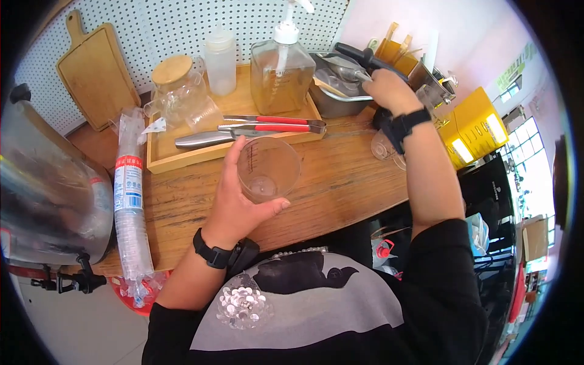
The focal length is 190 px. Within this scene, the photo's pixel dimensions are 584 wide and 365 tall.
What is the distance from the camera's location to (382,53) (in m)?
0.447

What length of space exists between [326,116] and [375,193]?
22.3 centimetres

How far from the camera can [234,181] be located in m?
0.231

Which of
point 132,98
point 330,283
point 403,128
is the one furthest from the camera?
point 132,98

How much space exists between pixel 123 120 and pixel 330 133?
20.14 inches

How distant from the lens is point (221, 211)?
237 millimetres

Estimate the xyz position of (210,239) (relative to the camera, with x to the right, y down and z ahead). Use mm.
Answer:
(-99, 80, 241)

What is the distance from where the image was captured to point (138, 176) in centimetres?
28.4

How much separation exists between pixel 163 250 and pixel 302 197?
29.4 centimetres

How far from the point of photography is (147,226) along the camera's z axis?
294 mm

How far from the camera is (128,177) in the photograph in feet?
0.853

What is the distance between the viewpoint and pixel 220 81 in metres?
0.393

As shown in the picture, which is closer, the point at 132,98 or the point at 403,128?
the point at 403,128

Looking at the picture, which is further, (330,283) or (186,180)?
(186,180)

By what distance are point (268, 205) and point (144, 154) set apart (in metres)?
0.313

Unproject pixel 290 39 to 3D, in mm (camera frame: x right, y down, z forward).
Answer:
(14, -237, 244)

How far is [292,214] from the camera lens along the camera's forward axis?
0.357 metres

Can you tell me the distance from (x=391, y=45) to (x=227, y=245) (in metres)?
0.721

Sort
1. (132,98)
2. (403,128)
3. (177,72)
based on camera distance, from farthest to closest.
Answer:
(132,98)
(177,72)
(403,128)

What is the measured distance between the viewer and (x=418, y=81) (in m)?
0.443

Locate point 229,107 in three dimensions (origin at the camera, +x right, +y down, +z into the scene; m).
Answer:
(-0.123, -0.177, 0.404)

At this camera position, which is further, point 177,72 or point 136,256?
point 177,72

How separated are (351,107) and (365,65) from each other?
145 millimetres
